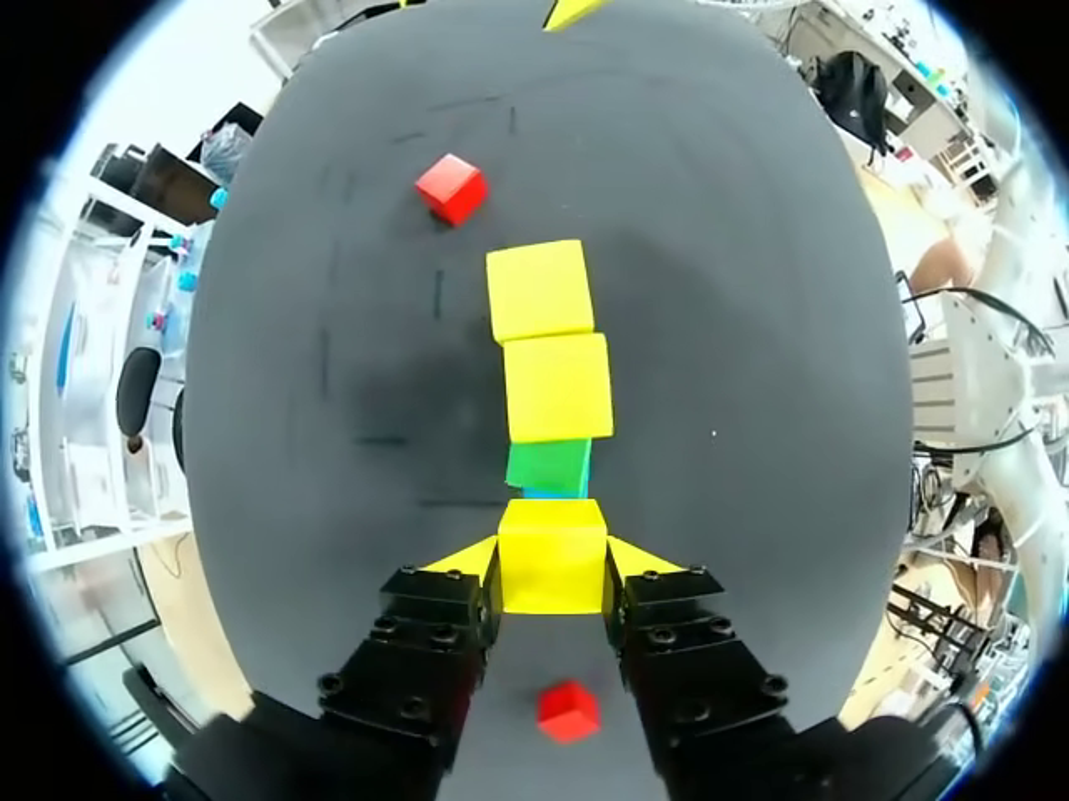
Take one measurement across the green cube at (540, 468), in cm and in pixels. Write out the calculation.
Physical span ≈ 3.1 cm
Endpoints: (508, 468), (590, 468)
Span in the image = 590 − 508 = 82 px
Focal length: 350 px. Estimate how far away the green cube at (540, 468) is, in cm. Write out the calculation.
Distance from the camera = focal length × physical span / span in the image = 350 × 3.1 / 82 = 13.2 cm
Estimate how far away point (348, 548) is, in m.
0.19
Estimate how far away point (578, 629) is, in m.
0.19
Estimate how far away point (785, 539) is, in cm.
18.3
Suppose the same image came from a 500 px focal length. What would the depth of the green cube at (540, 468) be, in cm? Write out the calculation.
Distance from the camera = focal length × physical span / span in the image = 500 × 3.1 / 82 = 18.9 cm
